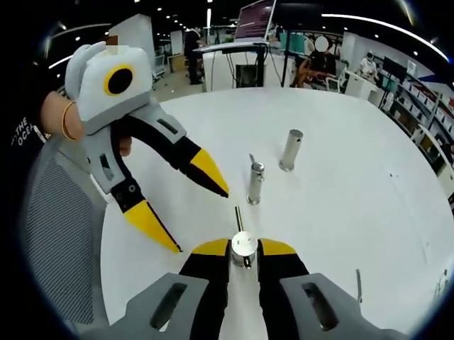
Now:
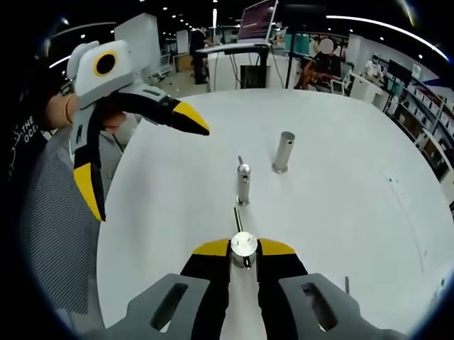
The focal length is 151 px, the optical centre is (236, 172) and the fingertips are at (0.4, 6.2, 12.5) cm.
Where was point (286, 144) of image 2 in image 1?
[295, 142]
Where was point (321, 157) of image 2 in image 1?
[326, 155]
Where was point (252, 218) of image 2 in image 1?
[259, 217]
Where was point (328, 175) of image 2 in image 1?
[334, 172]
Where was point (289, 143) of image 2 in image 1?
[297, 141]
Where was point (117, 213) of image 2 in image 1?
[119, 217]
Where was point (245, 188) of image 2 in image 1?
[257, 187]
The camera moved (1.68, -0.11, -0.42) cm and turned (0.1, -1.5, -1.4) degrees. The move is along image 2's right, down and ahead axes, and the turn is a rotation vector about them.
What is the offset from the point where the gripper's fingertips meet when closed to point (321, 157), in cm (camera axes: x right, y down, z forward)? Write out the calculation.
Match in image 1: (326, 155)
Lens distortion: too large to triangulate
Estimated depth ≈ 25.1 cm
Right of the camera ≈ 16.0 cm
Down from the camera ≈ -2.9 cm
From the fingertips = (right, down, depth) - fingertips = (16.0, -2.9, 25.1) - (0.4, 6.2, 12.5) = (15.6, -9.1, 12.6) cm
Would the fingertips close on that exact spot? no
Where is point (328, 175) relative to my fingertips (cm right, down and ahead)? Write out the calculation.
Match in image 1: (334, 172)
Lens distortion: too large to triangulate
Estimated depth ≈ 22.3 cm
Right of the camera ≈ 15.7 cm
Down from the camera ≈ 0.4 cm
From the fingertips = (right, down, depth) - fingertips = (15.7, 0.4, 22.3) - (0.4, 6.2, 12.5) = (15.3, -5.8, 9.8) cm
Would the fingertips close on that exact spot? no
